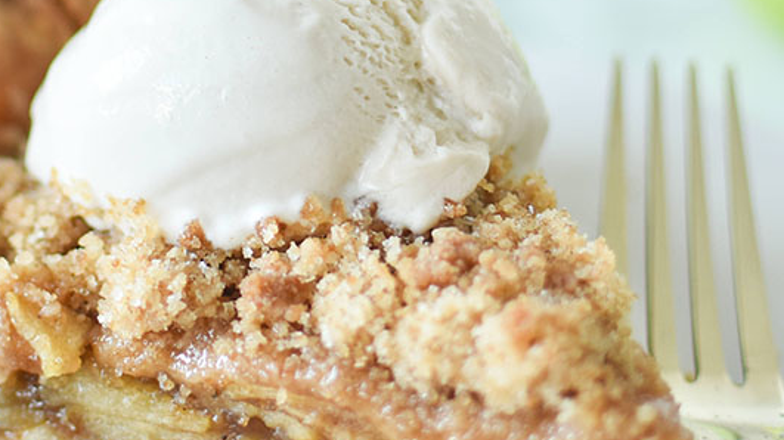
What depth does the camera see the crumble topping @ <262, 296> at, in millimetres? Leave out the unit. 304
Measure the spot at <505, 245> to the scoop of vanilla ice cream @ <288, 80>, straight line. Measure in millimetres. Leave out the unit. 35
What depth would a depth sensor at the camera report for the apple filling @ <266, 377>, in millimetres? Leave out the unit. 301
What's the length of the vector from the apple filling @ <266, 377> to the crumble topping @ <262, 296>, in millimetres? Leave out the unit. 10
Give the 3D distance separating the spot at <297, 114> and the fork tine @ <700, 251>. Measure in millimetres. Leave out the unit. 58
